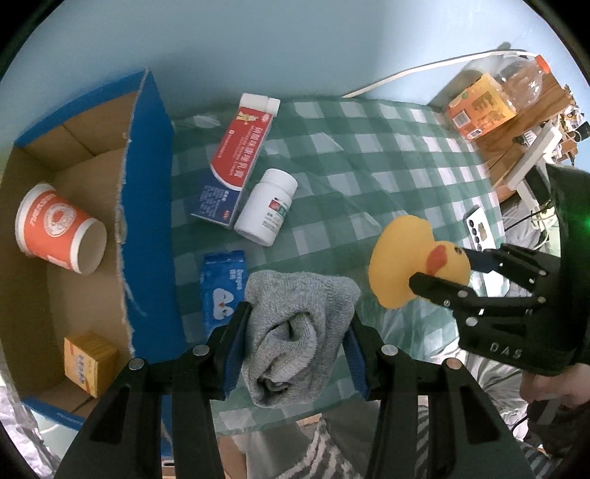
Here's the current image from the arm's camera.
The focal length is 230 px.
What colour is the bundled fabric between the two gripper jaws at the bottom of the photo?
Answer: The bundled fabric is grey.
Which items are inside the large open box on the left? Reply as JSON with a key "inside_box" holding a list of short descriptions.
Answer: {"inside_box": ["orange-and-white paper cup", "small orange box"]}
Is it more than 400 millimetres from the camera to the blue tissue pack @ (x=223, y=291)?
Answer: no
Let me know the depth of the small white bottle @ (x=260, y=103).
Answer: about 228 millimetres
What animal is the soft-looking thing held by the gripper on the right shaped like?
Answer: It is shaped like a duck.
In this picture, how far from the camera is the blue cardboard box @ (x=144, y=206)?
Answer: about 149 millimetres
